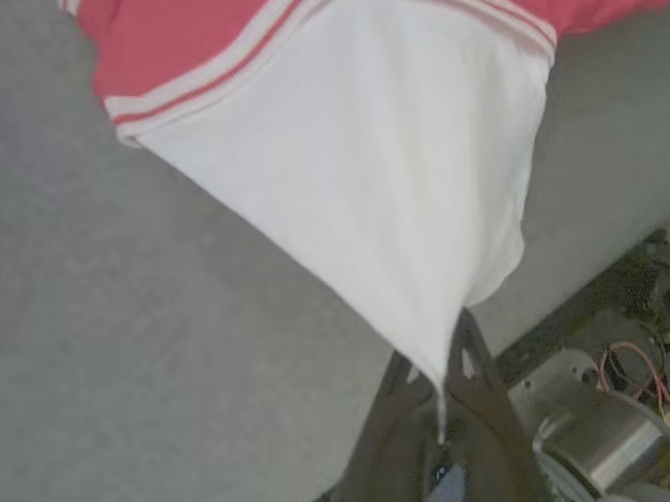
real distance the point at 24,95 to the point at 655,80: 32 cm
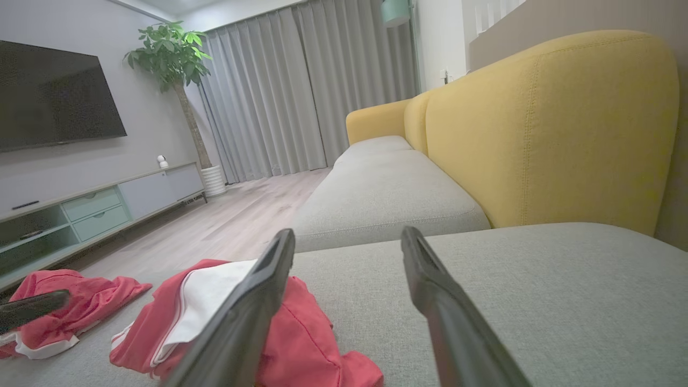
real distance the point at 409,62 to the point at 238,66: 232 cm
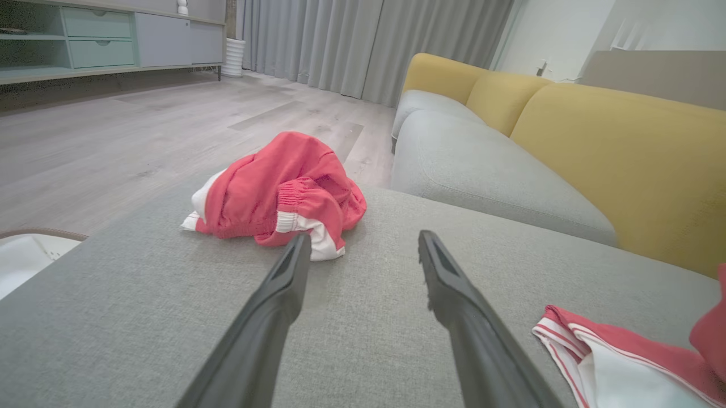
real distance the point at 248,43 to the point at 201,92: 179 cm
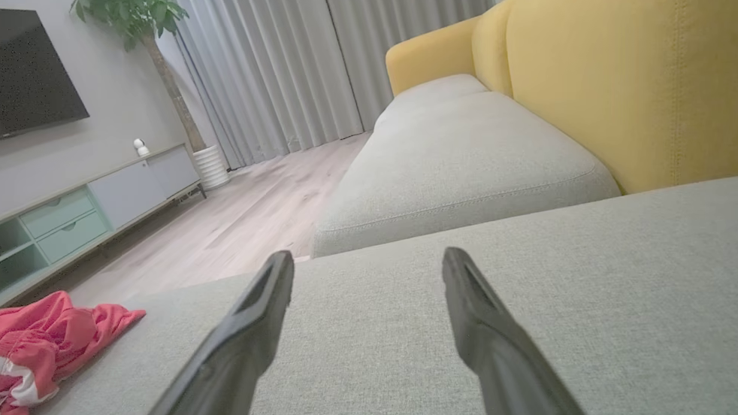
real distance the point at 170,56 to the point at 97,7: 87 cm
